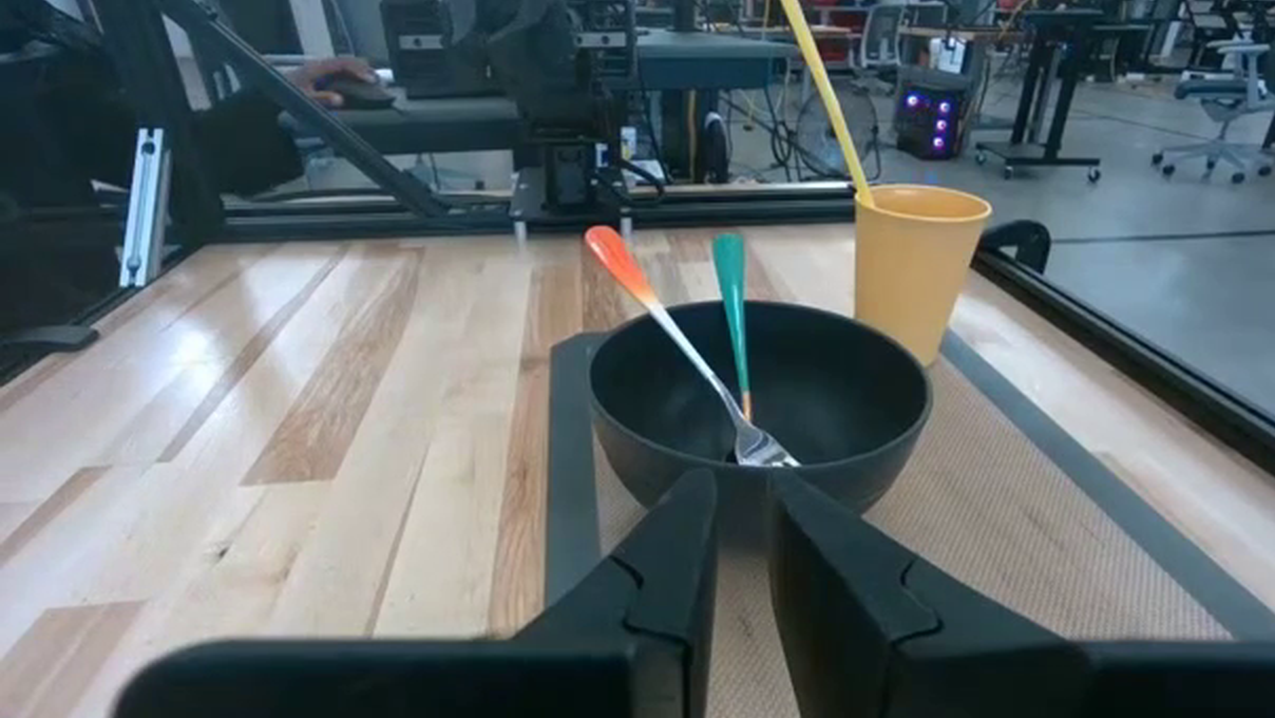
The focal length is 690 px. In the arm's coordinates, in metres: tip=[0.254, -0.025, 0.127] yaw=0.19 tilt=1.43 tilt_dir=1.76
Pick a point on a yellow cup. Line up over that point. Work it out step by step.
Yellow cup: pixel (921, 222)
Going straight down, the gripper lands: below the image
Offset right in the image ≈ 0.128 m
Offset up in the image ≈ 0.297 m
Image right, in the arm's axes = (cos(yaw), sin(yaw)) = (cos(0.19), sin(0.19)) = (0.982, 0.189)
Image up, in the arm's axes = (-sin(yaw), cos(yaw)) = (-0.189, 0.982)
Move = offset right × image right + offset up × image up = 0.128 × (0.982, 0.189) + 0.297 × (-0.189, 0.982) = (0.070, 0.316) m
Target = tip + move = (0.254, -0.025) + (0.070, 0.316) = (0.324, 0.291) m
Distance to move = √(0.070² + 0.316²) = 0.324 m
Lined up to begin with (within 0.02 m)? 0.324 ≥ 0.02, so no
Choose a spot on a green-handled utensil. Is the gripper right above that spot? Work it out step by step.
Green-handled utensil: pixel (729, 250)
Going straight down, the gripper lands: below the image
Offset right in the image ≈ 0.017 m
Offset up in the image ≈ 0.265 m
Image right, in the arm's axes = (cos(yaw), sin(yaw)) = (cos(0.19), sin(0.19)) = (0.982, 0.189)
Image up, in the arm's axes = (-sin(yaw), cos(yaw)) = (-0.189, 0.982)
Move = offset right × image right + offset up × image up = 0.017 × (0.982, 0.189) + 0.265 × (-0.189, 0.982) = (-0.033, 0.263) m
Target = tip + move = (0.254, -0.025) + (-0.033, 0.263) = (0.221, 0.238) m
Distance to move = √((-0.033)² + 0.263²) = 0.265 m
Lined up (within 0.02 m)? 0.265 ≥ 0.02, so no
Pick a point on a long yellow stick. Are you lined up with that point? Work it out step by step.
Long yellow stick: pixel (866, 195)
Going straight down, the gripper lands: below the image
Offset right in the image ≈ 0.104 m
Offset up in the image ≈ 0.328 m
Image right, in the arm's axes = (cos(yaw), sin(yaw)) = (cos(0.19), sin(0.19)) = (0.982, 0.189)
Image up, in the arm's axes = (-sin(yaw), cos(yaw)) = (-0.189, 0.982)
Move = offset right × image right + offset up × image up = 0.104 × (0.982, 0.189) + 0.328 × (-0.189, 0.982) = (0.040, 0.342) m
Target = tip + move = (0.254, -0.025) + (0.040, 0.342) = (0.294, 0.317) m
Distance to move = √(0.040² + 0.342²) = 0.344 m
Lined up (within 0.02 m)? 0.344 ≥ 0.02, so no
